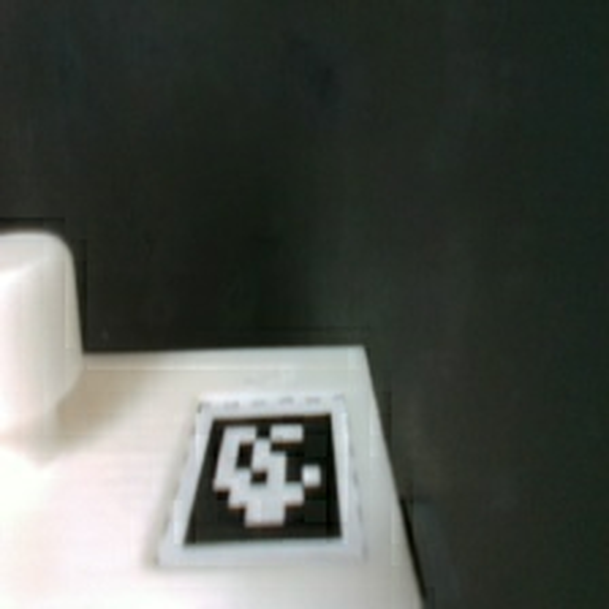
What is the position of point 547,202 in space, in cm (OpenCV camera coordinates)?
(7.0, -1.6, 12.7)

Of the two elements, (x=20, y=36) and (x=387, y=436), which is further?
(x=387, y=436)

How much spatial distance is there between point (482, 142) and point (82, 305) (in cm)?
12.0

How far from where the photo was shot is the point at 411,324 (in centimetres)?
13.5

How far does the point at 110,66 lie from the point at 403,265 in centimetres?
8.7

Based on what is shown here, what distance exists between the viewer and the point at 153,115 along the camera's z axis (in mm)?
117

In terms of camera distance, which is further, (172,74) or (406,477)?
(406,477)

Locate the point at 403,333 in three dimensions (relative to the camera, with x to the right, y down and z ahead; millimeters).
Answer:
(30, 6, 135)

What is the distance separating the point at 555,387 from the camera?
0.466ft

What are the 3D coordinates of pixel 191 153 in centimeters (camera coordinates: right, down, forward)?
(-3.3, -2.3, 12.0)

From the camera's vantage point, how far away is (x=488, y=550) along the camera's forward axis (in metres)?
0.16

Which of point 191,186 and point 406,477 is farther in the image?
point 406,477

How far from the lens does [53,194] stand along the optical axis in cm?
12.0

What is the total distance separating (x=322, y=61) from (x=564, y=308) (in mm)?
88

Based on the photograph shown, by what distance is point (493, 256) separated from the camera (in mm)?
131

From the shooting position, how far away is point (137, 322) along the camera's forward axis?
0.13 m

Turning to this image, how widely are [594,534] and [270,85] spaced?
0.481ft

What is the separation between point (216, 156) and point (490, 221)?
0.265 feet

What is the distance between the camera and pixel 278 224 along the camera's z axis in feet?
0.41

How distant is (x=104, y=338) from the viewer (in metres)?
0.13
